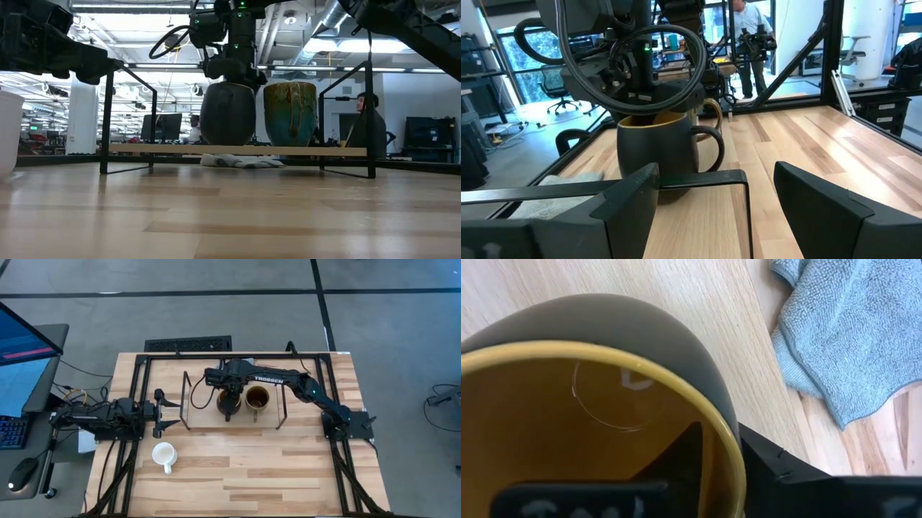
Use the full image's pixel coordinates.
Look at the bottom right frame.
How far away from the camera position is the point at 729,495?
0.079m

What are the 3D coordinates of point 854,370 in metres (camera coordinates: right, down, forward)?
(0.162, -0.019, 0.231)

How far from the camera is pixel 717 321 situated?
0.159 metres

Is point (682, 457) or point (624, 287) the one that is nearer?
point (682, 457)

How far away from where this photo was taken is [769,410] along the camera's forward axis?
18.2 centimetres

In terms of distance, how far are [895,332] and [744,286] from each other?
174 millimetres

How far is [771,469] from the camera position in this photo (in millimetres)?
61

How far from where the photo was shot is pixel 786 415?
0.612ft

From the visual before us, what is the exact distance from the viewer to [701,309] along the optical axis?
0.155m

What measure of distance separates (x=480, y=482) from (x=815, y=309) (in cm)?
24.4

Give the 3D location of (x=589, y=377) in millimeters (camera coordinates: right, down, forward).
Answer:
(-65, -8, 148)

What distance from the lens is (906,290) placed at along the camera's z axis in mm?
208

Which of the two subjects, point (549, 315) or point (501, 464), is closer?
point (549, 315)

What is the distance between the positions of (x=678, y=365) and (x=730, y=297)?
111 mm

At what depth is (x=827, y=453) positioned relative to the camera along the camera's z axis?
10.50 inches

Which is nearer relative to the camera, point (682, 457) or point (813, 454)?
point (682, 457)

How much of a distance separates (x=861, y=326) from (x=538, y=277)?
0.865 ft
